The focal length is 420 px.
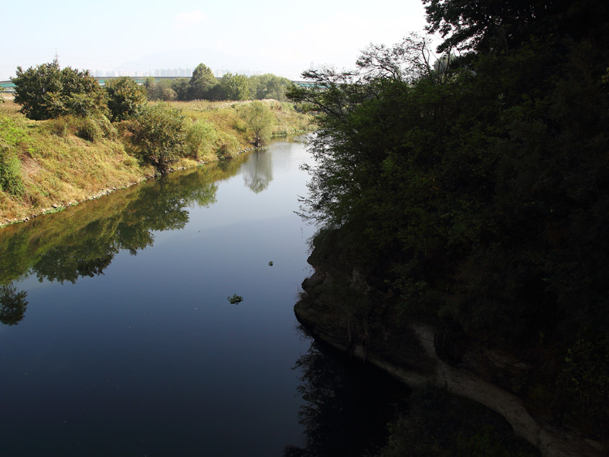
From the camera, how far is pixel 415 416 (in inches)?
455

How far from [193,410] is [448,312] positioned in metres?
7.69

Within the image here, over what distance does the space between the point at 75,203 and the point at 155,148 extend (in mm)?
14786

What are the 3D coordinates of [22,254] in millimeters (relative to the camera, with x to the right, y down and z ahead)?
(-15964, 1442, 23586)

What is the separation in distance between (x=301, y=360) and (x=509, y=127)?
9.93 metres

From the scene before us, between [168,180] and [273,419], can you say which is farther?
[168,180]

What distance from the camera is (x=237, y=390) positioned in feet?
43.4

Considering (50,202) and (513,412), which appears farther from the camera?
(50,202)

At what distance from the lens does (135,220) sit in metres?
31.0

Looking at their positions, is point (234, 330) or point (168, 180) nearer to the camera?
point (234, 330)

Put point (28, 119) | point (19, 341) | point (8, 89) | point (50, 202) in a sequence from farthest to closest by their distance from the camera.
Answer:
point (8, 89) → point (28, 119) → point (50, 202) → point (19, 341)

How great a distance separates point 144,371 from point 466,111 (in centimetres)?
1375

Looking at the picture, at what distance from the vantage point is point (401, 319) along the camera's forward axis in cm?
1395

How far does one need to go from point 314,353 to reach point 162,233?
1696 cm

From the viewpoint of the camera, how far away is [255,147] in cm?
7061

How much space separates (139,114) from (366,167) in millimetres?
39750

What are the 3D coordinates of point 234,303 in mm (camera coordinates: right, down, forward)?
(-3099, 3320, 18734)

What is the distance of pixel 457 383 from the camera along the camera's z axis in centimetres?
1250

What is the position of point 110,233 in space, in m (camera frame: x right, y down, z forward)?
(-13.01, 0.31, 28.20)

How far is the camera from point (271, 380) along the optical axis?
13905 millimetres

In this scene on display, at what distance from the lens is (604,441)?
28.7 ft

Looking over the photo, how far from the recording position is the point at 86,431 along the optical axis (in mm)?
11196

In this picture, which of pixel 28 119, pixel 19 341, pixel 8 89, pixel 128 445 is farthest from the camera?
pixel 8 89
